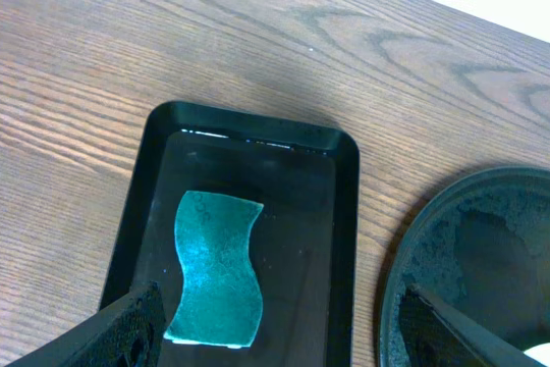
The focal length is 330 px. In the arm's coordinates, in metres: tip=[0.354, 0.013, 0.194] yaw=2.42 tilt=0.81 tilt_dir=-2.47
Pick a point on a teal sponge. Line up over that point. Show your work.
Teal sponge: pixel (217, 316)
Spot straight below the gripper: (240, 299)
Offset right in the image ≈ -0.017 m
Offset up in the image ≈ -0.012 m
Image right, in the arm's axes = (cos(yaw), sin(yaw)) = (cos(2.42), sin(2.42)) = (-0.751, 0.661)
Image up, in the arm's axes = (-sin(yaw), cos(yaw)) = (-0.661, -0.751)
Move = offset right · image right + offset up · image up = -0.017 · (-0.751, 0.661) + (-0.012) · (-0.661, -0.751) = (0.021, -0.002) m
New position = tip + move = (0.354, 0.013) + (0.021, -0.002) = (0.375, 0.011) m
Length of the move = √(0.021² + (-0.002)²) = 0.021 m
Lined up to begin with (within 0.02 m)? 0.021 ≥ 0.02, so no
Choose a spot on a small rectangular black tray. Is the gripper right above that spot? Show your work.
Small rectangular black tray: pixel (276, 162)
Spot straight below the gripper: (240, 299)
Offset right in the image ≈ 0.030 m
Offset up in the image ≈ 0.126 m
Image right, in the arm's axes = (cos(yaw), sin(yaw)) = (cos(2.42), sin(2.42)) = (-0.751, 0.661)
Image up, in the arm's axes = (-sin(yaw), cos(yaw)) = (-0.661, -0.751)
Move = offset right · image right + offset up · image up = 0.030 · (-0.751, 0.661) + 0.126 · (-0.661, -0.751) = (-0.106, -0.075) m
New position = tip + move = (0.354, 0.013) + (-0.106, -0.075) = (0.248, -0.062) m
Length of the move = √((-0.106)² + (-0.075)²) = 0.130 m
Lined up (within 0.02 m)? 0.130 ≥ 0.02, so no
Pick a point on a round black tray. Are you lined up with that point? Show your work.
Round black tray: pixel (494, 234)
Spot straight below the gripper: (240, 299)
Offset right in the image ≈ 0.258 m
Offset up in the image ≈ 0.064 m
Image right, in the arm's axes = (cos(yaw), sin(yaw)) = (cos(2.42), sin(2.42)) = (-0.751, 0.661)
Image up, in the arm's axes = (-sin(yaw), cos(yaw)) = (-0.661, -0.751)
Move = offset right · image right + offset up · image up = 0.258 · (-0.751, 0.661) + 0.064 · (-0.661, -0.751) = (-0.236, 0.122) m
New position = tip + move = (0.354, 0.013) + (-0.236, 0.122) = (0.118, 0.135) m
Length of the move = √((-0.236)² + 0.122²) = 0.266 m
Lined up (within 0.02 m)? 0.266 ≥ 0.02, so no
